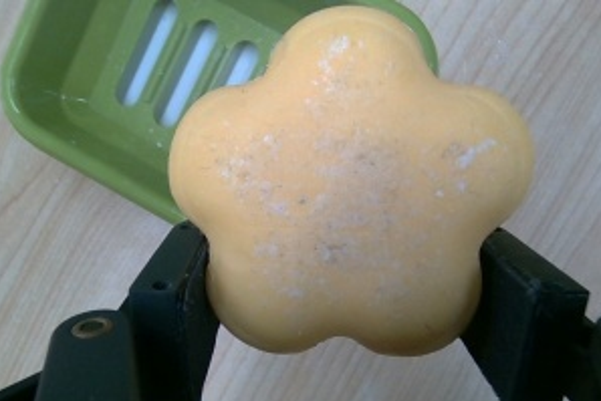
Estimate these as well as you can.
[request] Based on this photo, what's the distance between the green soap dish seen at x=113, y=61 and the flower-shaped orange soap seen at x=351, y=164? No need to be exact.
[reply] about 12 cm
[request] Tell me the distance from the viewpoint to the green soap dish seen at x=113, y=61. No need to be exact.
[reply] about 15 cm
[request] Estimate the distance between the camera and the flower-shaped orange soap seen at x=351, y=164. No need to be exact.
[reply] about 7 cm
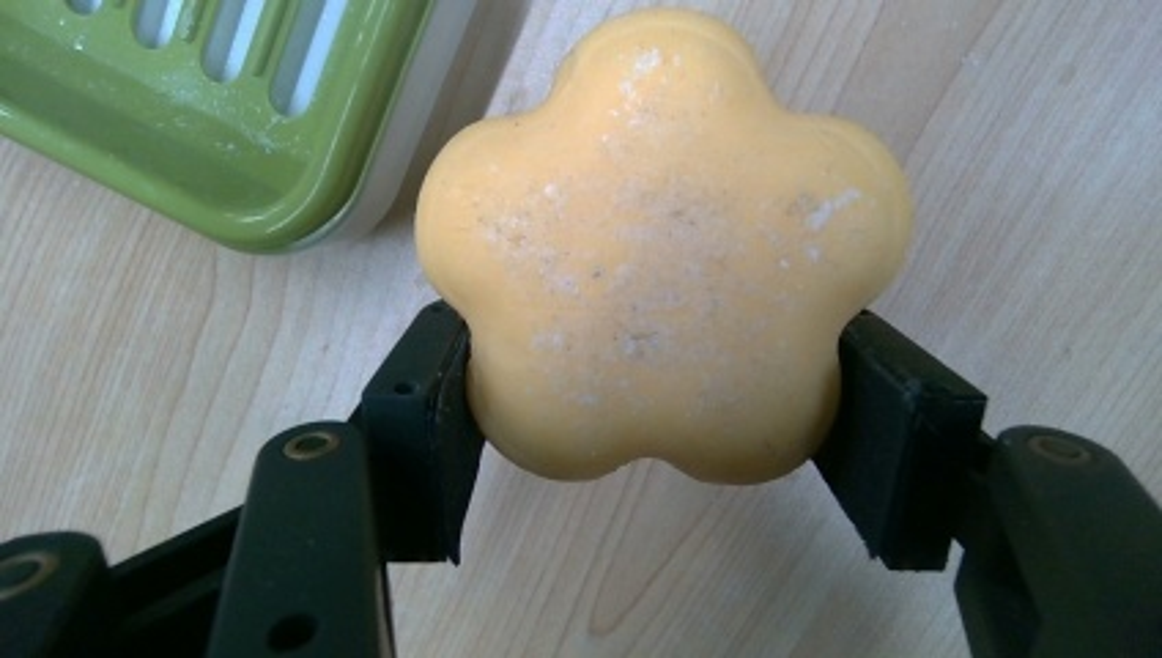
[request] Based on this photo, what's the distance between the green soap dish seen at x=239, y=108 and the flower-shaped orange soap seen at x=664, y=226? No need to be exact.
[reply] about 10 cm
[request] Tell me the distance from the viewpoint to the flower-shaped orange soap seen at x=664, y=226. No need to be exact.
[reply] about 7 cm
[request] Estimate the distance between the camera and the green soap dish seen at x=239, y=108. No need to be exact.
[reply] about 12 cm
